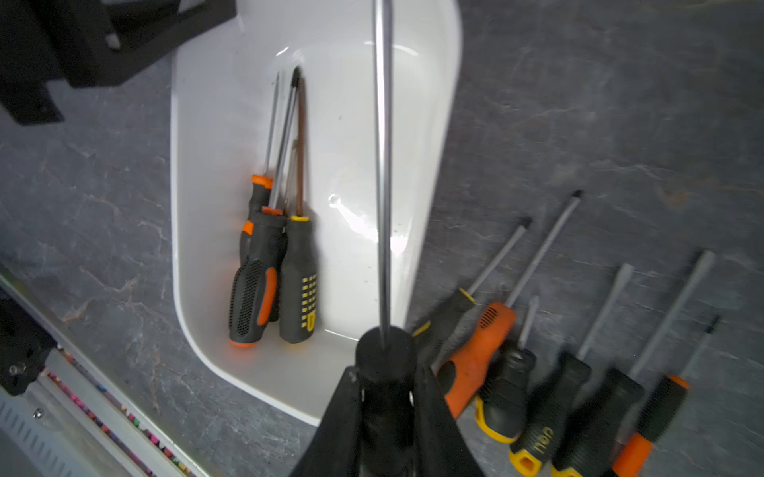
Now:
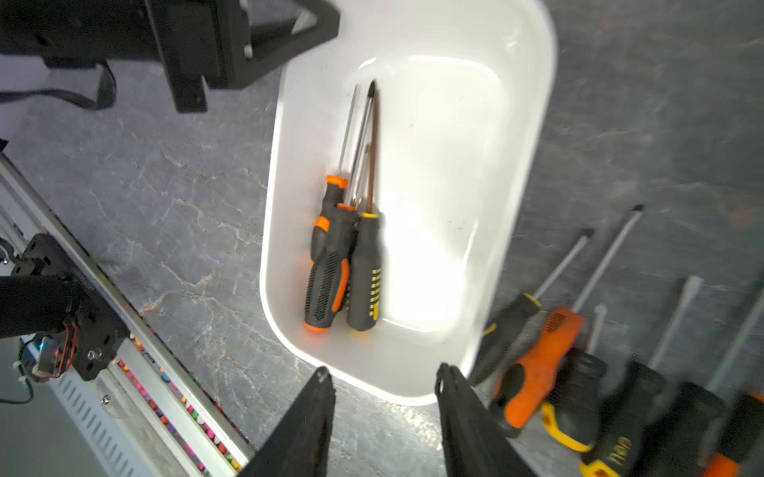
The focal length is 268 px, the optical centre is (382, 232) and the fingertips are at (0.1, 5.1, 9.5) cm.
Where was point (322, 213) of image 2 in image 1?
[249, 216]
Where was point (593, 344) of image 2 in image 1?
[524, 337]
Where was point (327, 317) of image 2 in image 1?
[253, 332]
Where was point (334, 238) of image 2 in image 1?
[257, 246]
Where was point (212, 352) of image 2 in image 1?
[146, 360]
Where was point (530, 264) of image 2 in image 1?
[468, 256]
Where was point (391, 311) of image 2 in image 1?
[329, 319]
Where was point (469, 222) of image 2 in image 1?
[405, 224]
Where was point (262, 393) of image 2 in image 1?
[202, 398]
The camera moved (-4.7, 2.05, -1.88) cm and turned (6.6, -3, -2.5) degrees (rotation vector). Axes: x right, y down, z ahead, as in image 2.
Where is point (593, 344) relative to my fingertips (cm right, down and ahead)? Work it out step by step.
Match in image 1: (524, 337)
Lens distortion: small
Without the rotation = (524, 337) rotated by (-6.6, 3, 2.5) degrees = (545, 386)
Disparity in x = 545 - 593 = -48 px
Pixels from centre = 545 - 382 = 163 px
Depth = (focal length × move right - pixels from centre × move ahead) / disparity = (268 × (-4.7) - 163 × (-1.88)) / (-48) = (-1259.6 - (-306.44)) / (-48) = -953.16 / (-48) = 19.9 cm
Right of the camera ≈ 15.6 cm
Down from the camera ≈ 7.8 cm
Offset = (right, down, depth) - fingertips = (15.6, 7.8, 19.9) - (0.1, 5.1, 9.5) = (15.5, 2.7, 10.4) cm
Would the fingertips close on that exact spot? no
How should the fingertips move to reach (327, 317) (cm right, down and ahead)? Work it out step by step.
Match in image 1: (253, 332)
Lens distortion: small
Without the rotation = (253, 332) rotated by (-6.6, 3, 2.5) degrees = (259, 360)
Disparity in x = 259 - 327 = -68 px
Pixels from centre = 259 - 382 = -123 px
Depth = (focal length × move right - pixels from centre × move ahead) / disparity = (268 × (-4.7) - (-123) × (-1.88)) / (-68) = (-1259.6 - 231.24) / (-68) = -1490.84 / (-68) = 21.9 cm
Right of the camera ≈ -4.5 cm
Down from the camera ≈ 6.5 cm
Offset = (right, down, depth) - fingertips = (-4.5, 6.5, 21.9) - (0.1, 5.1, 9.5) = (-4.6, 1.4, 12.4) cm
Would the fingertips close on that exact spot? no
